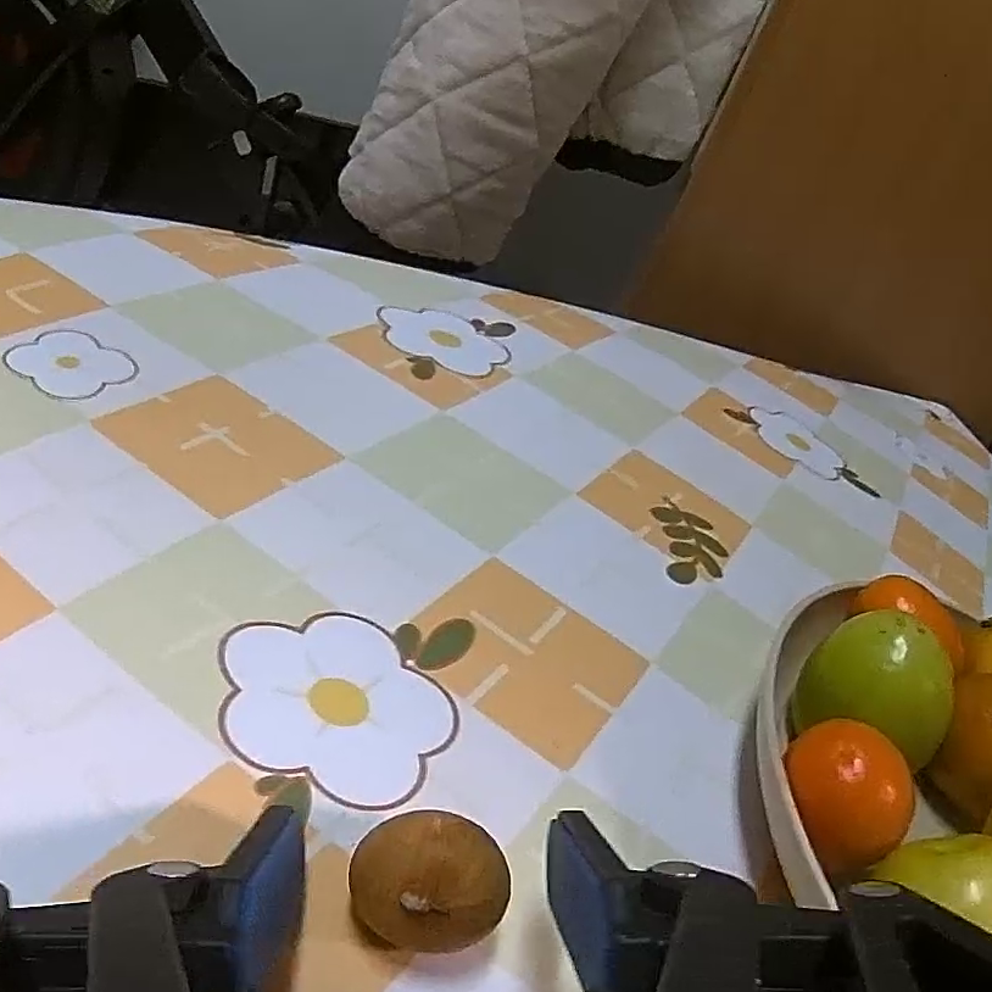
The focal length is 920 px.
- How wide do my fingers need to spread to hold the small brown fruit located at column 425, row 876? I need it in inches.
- 1.1 inches
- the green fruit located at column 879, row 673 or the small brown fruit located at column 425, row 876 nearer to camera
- the small brown fruit
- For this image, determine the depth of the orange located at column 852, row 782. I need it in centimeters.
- 18.4 centimeters
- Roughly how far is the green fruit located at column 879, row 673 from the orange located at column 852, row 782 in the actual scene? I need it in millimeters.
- 39 millimeters
